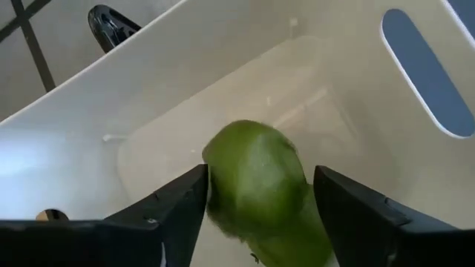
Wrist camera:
1. To bring the green roundish fruit at [258, 185] to the white basket at [149, 96], is the motion to the right or to the left in the image?
Left
2. In which vertical direction within the image would the gripper move toward the white basket at [149, 96]?
Up
3. On the screen, to get to the white basket at [149, 96], which vertical direction does the green roundish fruit at [258, 185] need to take?
Up
